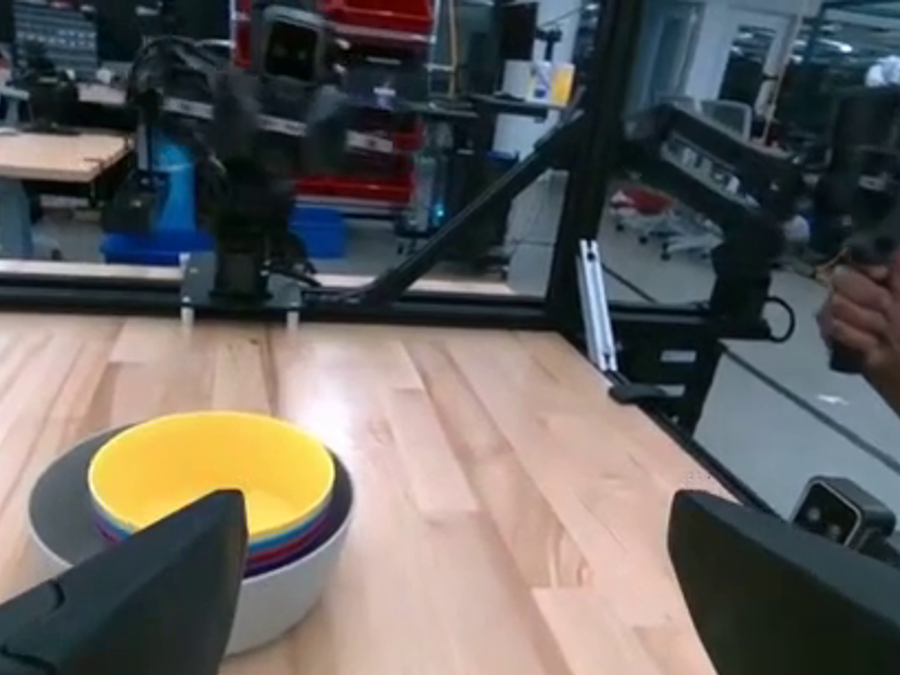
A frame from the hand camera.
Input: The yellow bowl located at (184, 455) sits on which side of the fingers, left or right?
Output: Left!
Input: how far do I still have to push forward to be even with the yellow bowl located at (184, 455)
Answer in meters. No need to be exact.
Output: 0.27 m.
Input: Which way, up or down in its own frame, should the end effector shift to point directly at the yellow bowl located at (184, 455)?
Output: Down.
